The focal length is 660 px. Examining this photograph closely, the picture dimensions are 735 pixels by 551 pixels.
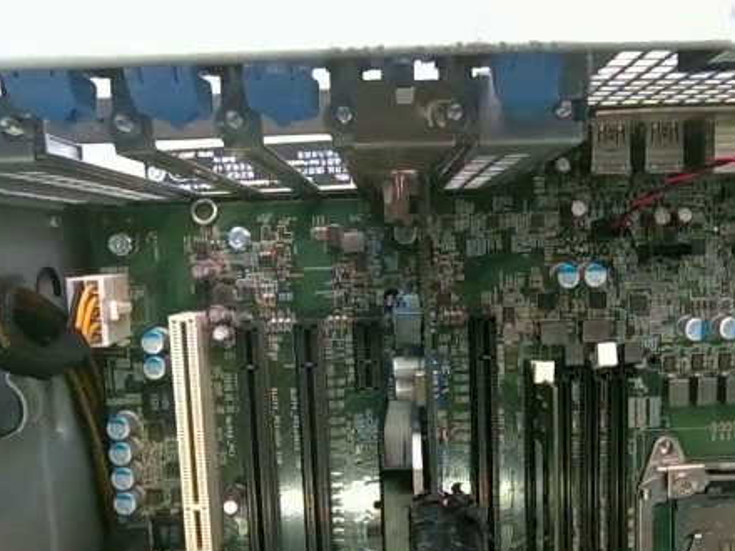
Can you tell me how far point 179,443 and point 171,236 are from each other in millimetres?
72

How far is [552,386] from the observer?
0.681ft

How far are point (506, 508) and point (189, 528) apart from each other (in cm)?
11.3

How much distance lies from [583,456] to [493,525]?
0.136 feet

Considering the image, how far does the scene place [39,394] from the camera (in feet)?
0.655

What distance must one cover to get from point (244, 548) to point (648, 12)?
0.221 meters

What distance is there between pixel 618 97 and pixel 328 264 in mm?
109

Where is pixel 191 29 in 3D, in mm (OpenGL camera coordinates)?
(-22, 30, -85)

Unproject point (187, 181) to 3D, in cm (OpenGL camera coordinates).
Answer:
(-4.8, 2.5, -18.3)

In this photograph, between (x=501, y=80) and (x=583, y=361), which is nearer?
(x=501, y=80)

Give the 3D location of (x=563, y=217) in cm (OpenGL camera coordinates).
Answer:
(6.9, 2.0, -23.0)

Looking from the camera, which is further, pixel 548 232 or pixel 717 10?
pixel 548 232

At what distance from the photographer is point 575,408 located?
231 millimetres

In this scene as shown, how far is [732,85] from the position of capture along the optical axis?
170mm

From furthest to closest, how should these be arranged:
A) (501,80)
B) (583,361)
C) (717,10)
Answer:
(583,361)
(501,80)
(717,10)

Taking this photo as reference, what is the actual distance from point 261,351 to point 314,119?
12.3 centimetres

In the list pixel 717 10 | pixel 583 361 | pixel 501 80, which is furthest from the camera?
pixel 583 361

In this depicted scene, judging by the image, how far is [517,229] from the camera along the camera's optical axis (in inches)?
9.11

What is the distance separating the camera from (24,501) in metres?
0.200

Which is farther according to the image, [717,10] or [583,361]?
[583,361]

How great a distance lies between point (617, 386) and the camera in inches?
9.03

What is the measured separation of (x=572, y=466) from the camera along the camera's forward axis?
9.13 inches

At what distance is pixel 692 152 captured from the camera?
8.54 inches
